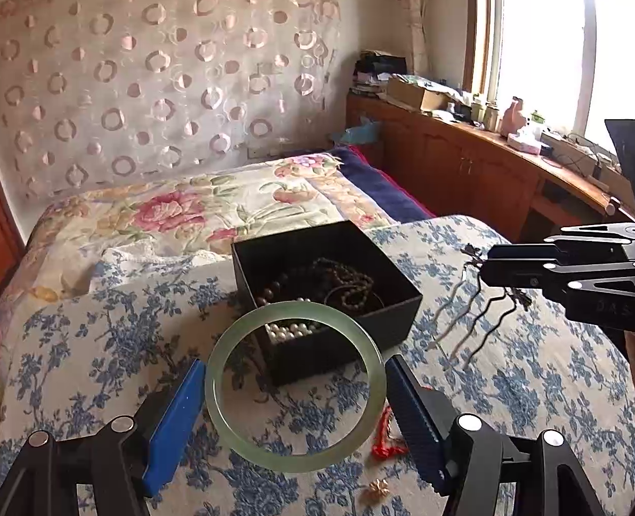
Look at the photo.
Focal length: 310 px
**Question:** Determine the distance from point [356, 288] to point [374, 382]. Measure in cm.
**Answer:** Approximately 19.5 cm.

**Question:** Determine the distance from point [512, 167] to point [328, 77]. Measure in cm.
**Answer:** Approximately 140.5 cm.

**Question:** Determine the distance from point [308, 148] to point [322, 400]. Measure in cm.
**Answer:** Approximately 215.2 cm.

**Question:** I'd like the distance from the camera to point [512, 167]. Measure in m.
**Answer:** Approximately 1.167 m.

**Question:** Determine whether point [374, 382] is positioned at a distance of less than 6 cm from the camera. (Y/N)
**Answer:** N.

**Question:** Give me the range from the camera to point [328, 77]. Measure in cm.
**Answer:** Approximately 196.0 cm.

